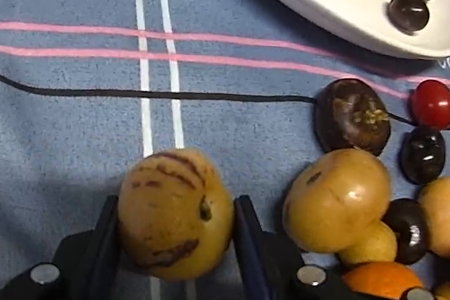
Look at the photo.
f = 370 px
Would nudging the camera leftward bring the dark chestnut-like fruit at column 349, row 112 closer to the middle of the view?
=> no
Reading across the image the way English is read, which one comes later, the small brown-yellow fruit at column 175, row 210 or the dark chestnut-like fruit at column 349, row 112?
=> the dark chestnut-like fruit
